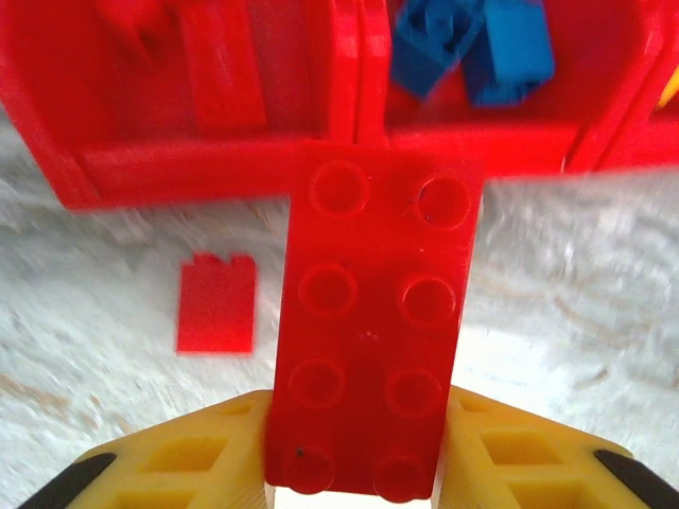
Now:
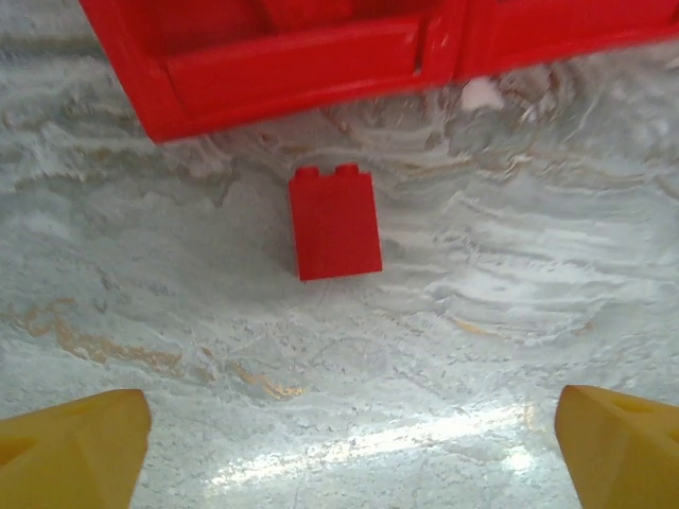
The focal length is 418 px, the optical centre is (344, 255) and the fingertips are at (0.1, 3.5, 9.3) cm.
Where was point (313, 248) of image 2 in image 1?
[192, 325]
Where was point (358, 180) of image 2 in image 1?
[247, 271]
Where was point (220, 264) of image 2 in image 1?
[124, 321]
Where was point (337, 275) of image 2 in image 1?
[209, 352]
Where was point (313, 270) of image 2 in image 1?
[190, 345]
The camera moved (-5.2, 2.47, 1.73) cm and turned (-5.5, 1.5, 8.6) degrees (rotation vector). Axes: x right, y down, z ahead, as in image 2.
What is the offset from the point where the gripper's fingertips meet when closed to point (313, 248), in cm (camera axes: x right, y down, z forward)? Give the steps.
In image 1: (192, 325)
Lens distortion: small
Corrected for the turn = (192, 325) rotated by (5.5, -1.5, -8.6) degrees = (191, 307)
Shift in x = 191 − 313 = -122 px
Pixels from centre = 191 − 344 = -153 px
Depth = (focal length × move right − pixels from centre × move ahead) / shift = (418 × (-5.2) − (-153) × 1.73) / (-122) = (-2173.6 − (-264.69)) / (-122) = -1908.91 / (-122) = 15.6 cm
Right of the camera = (x − centre x) × depth / focal length = (313 − 344) × 15.6 / 418 = -1.2 cm
Down from the camera = (y − centre y) × depth / focal length = (248 − 255) × 15.6 / 418 = -0.3 cm
From the fingertips = (right, down, depth) − fingertips = (-1.2, -0.3, 15.6) − (0.1, 3.5, 9.3) = (-1.3, -3.8, 6.3) cm
Between the fingers? no
